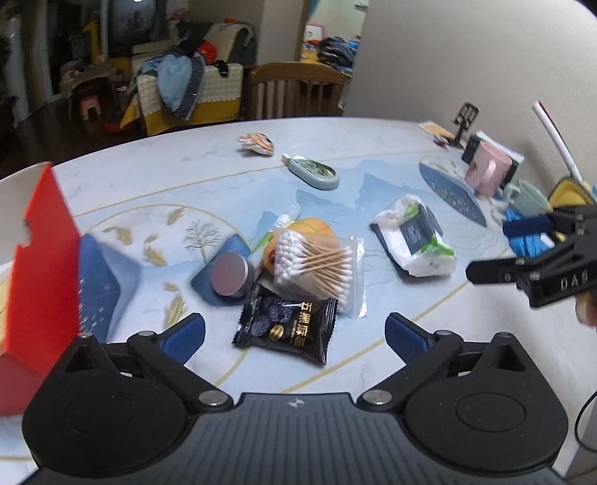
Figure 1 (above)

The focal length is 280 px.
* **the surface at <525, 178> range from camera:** 573 mm
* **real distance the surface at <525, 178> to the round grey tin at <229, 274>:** 813 mm
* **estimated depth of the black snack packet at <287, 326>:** 214 mm
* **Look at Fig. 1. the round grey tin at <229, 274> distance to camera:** 243 mm
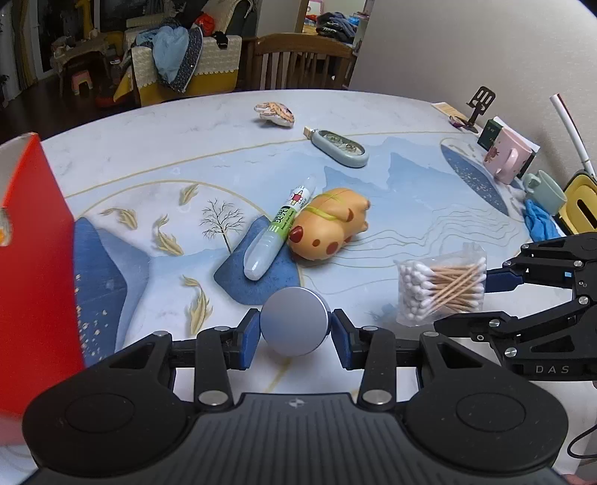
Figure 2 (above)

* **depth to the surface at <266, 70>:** 903 mm
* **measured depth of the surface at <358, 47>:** 2382 mm
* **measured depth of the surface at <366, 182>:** 330 mm
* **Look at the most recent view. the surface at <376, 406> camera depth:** 57 mm
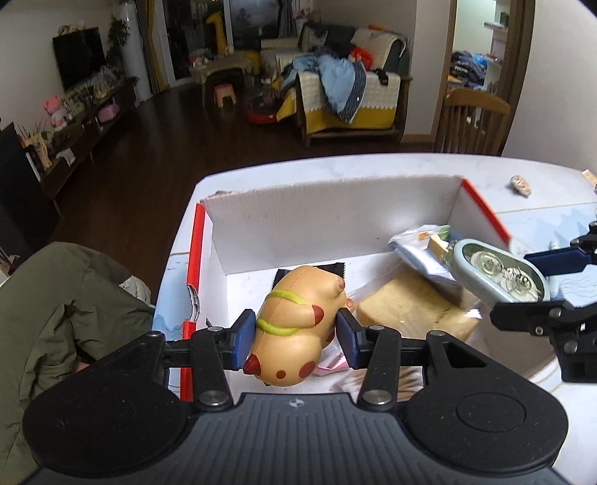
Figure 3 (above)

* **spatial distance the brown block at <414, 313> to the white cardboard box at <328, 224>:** 125 mm
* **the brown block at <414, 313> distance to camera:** 237 mm
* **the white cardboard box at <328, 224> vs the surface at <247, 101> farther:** The surface at <247, 101>
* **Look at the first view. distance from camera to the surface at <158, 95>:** 1388 mm
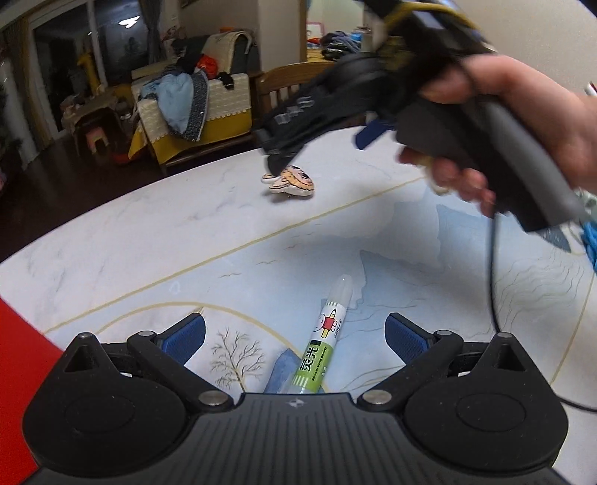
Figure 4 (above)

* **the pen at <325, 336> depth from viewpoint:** 187 mm
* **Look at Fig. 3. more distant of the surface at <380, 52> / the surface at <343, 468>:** The surface at <380, 52>
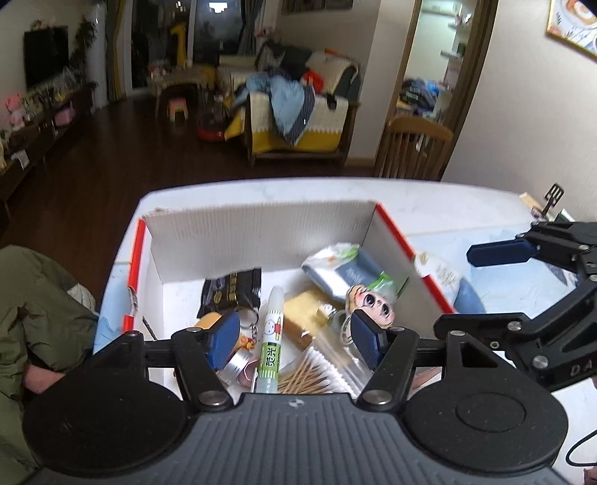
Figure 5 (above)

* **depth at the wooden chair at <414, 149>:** 1218 mm
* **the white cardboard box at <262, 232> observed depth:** 324 mm
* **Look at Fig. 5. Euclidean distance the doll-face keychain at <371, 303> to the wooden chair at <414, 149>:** 1223 mm
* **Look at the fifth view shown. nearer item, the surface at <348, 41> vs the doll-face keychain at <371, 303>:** The doll-face keychain at <371, 303>
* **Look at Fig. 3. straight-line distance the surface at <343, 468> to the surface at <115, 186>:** 2308 mm
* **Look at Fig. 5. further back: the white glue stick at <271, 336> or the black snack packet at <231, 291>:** The black snack packet
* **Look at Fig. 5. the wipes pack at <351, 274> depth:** 318 mm
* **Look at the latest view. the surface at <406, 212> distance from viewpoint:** 534 mm
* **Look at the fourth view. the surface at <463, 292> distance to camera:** 226 mm
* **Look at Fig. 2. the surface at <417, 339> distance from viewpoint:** 210 mm
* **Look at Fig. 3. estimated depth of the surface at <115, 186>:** 1800 mm
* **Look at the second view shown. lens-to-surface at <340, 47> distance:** 905 mm
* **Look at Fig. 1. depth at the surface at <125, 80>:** 2905 mm
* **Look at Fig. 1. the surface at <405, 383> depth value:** 64 mm
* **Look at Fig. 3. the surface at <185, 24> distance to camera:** 3008 mm
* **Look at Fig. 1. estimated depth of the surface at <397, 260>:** 303 mm
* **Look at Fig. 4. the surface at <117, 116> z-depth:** 2222 mm
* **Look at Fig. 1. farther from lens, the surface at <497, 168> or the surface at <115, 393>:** The surface at <497, 168>
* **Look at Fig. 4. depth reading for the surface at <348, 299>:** 224 mm
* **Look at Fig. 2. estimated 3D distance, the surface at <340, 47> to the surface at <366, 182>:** 936 mm
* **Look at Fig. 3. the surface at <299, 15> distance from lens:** 3168 mm
